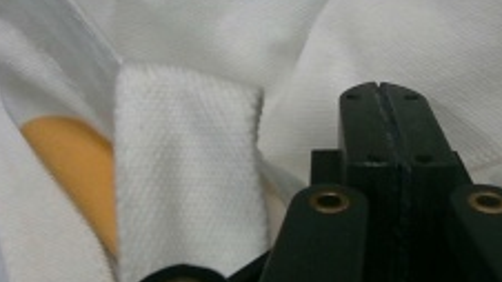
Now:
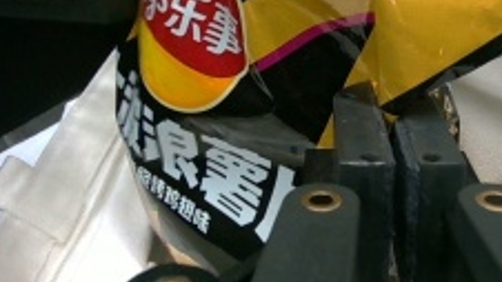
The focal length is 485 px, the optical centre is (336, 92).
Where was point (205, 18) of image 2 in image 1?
out of view
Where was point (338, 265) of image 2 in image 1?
on the gripper
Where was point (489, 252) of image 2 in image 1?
on the gripper
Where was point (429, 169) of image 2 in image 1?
on the gripper
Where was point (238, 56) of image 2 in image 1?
out of view
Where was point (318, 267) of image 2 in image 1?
on the gripper
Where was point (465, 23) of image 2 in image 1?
out of view
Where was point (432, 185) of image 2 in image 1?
on the gripper
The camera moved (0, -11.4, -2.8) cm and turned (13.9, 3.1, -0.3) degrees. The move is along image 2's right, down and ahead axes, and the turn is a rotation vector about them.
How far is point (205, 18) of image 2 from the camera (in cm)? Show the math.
In image 1: out of view, so can't triangulate
Depth by eye ≈ 12.7 cm
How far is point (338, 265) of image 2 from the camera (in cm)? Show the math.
In image 1: it moves with the camera, so can't triangulate
Depth by eye ≈ 5.8 cm
